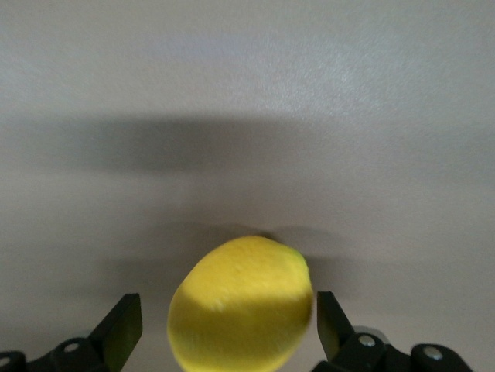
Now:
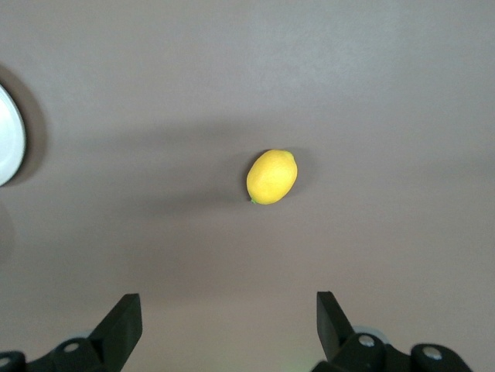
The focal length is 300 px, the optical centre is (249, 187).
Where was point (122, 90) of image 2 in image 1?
out of view
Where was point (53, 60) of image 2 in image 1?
out of view
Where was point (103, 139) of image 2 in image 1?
out of view
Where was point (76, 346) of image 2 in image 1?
on the gripper
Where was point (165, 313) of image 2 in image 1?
out of view
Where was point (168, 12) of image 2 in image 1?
out of view
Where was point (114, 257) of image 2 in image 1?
out of view
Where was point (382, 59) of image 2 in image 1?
out of view
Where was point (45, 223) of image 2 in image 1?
out of view
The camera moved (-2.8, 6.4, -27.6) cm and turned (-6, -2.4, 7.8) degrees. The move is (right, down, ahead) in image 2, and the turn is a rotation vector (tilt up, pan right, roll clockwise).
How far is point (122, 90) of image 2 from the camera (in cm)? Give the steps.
Match in image 1: out of view, so can't triangulate
Estimated depth ≈ 41.4 cm
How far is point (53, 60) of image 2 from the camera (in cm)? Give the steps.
Match in image 1: out of view, so can't triangulate
Estimated depth ≈ 40.6 cm
